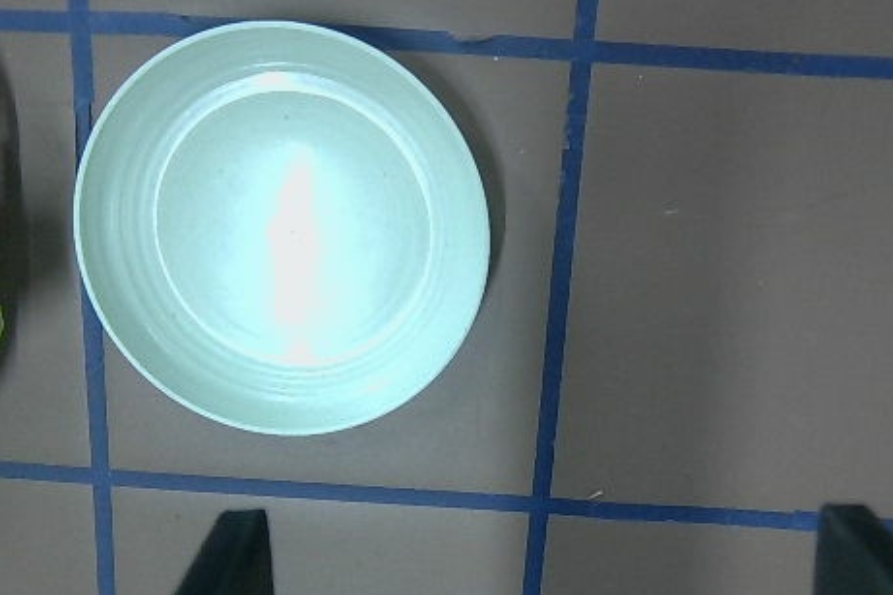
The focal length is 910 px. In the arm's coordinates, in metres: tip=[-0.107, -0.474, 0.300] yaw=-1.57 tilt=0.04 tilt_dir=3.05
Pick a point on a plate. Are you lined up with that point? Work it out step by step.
Plate: at (281, 231)
Going straight down, the gripper lands at: (515, 234)
Error right in the image ≈ -0.116 m
Error up in the image ≈ 0.004 m
Image right, in the arm's axes = (cos(yaw), sin(yaw)) = (cos(-1.57), sin(-1.57)) = (0.001, -1.000)
Image up, in the arm's axes = (-sin(yaw), cos(yaw)) = (1.000, 0.001)
Move = error right × image right + error up × image up = -0.116 × (0.001, -1.000) + 0.004 × (1.000, 0.001) = (0.004, 0.116) m
Goal = tip + move = (-0.107, -0.474) + (0.004, 0.116) = (-0.103, -0.358) m
Length of the move = √(0.004² + 0.116²) = 0.116 m
Lined up (within 0.02 m)? 0.116 ≥ 0.02, so no
